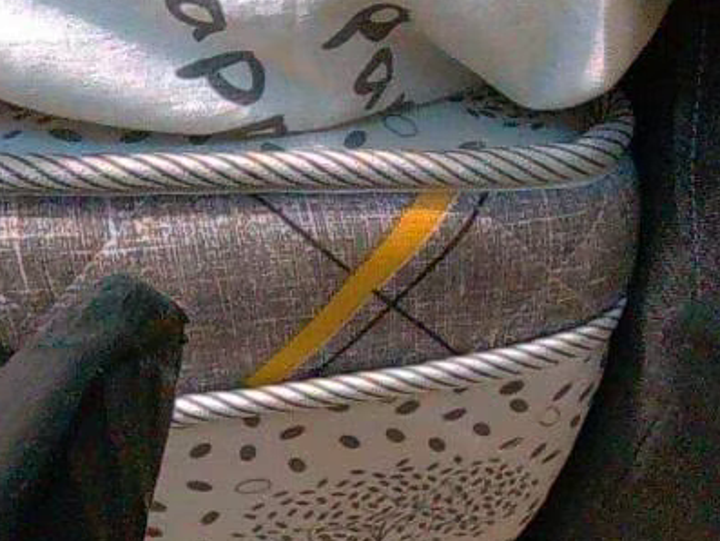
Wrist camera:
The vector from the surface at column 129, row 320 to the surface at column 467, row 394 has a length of 16.7 centimetres.
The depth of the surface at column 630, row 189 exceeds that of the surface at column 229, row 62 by 3.6 centimetres.
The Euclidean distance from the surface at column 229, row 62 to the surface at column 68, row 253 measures 6.1 centimetres.
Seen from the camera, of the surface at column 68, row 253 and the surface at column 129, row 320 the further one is the surface at column 68, row 253.
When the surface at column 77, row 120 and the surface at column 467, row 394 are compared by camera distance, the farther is the surface at column 467, row 394.
